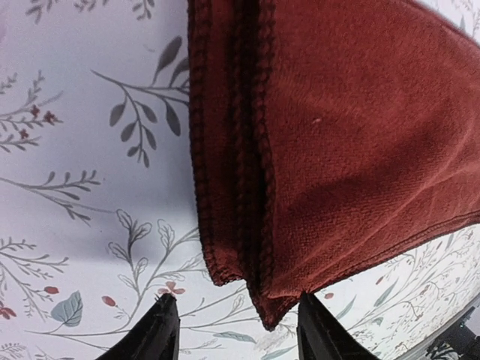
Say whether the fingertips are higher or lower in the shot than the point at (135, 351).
higher
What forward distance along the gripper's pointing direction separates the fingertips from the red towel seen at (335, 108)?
1.3 in
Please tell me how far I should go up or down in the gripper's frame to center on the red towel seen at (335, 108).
up by 2.8 in
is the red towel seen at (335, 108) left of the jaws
no
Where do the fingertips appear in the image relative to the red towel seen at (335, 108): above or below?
below
